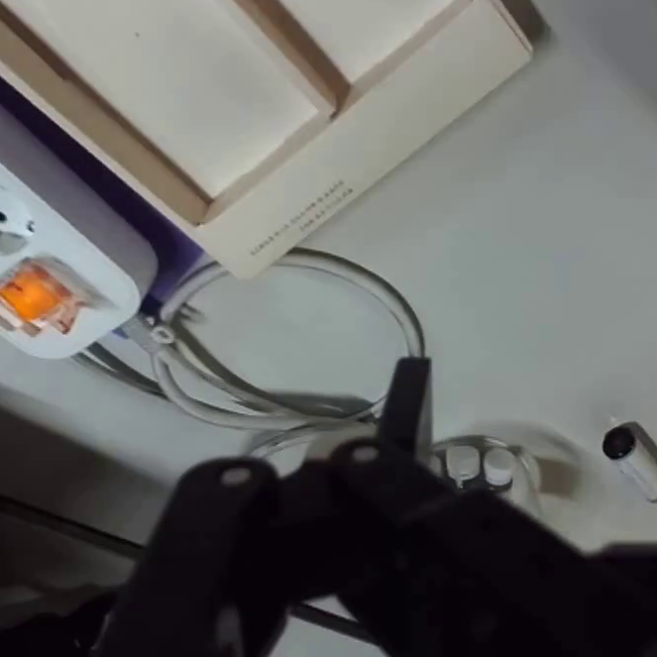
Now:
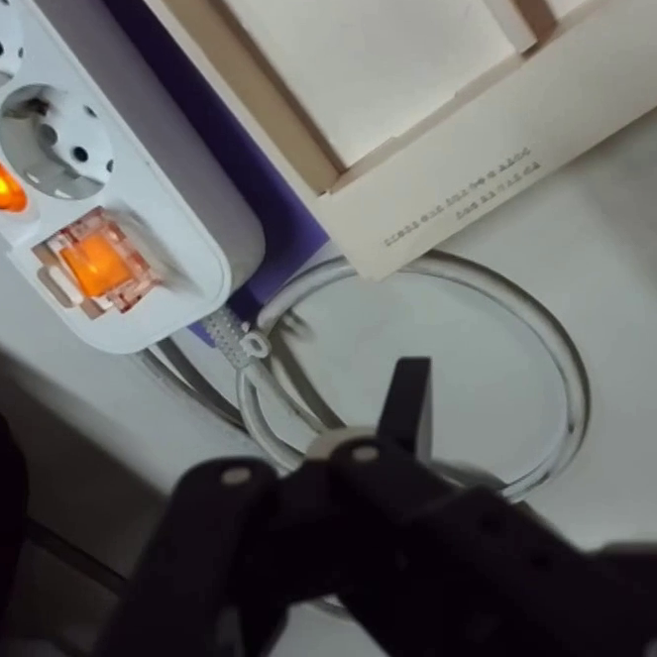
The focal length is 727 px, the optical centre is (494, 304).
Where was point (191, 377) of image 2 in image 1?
[113, 363]
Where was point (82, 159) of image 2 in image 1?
[2, 219]
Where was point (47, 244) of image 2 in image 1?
out of view
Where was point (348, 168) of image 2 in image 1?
[213, 200]
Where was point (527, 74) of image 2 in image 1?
[335, 129]
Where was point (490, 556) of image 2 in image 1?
on the gripper
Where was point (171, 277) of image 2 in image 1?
[92, 299]
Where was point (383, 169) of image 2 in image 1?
[241, 203]
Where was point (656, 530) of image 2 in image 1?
[486, 419]
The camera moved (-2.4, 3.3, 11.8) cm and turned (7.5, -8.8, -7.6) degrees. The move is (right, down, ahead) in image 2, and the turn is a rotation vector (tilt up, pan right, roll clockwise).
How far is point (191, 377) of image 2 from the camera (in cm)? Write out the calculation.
Same point in image 1: (113, 363)
Lens distortion: small
Corrected for the turn = (113, 363) rotated by (-7.5, 8.8, 7.6) degrees = (231, 412)
Shift in x = 231 - 191 = 40 px
Pixels from centre = 231 - 494 = -263 px
Depth = (focal length * move right - pixels from centre * move ahead) / shift = (727 * (-2.4) - (-263) * 11.8) / 40 = (-1744.8 - (-3103.4)) / 40 = 1358.6 / 40 = 34.0 cm
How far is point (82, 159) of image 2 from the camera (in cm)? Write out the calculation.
Same point in image 1: (2, 219)
Lens distortion: small
Corrected for the turn = (2, 219) rotated by (-7.5, 8.8, 7.6) degrees = (162, 266)
Shift in y = 266 - 159 = 107 px
Pixels from centre = 266 - 304 = -38 px
Depth = (focal length * move down - pixels from centre * move ahead) / shift = (727 * 3.3 - (-38) * 11.8) / 107 = (2399.1 - (-448.4)) / 107 = 2847.5 / 107 = 26.6 cm
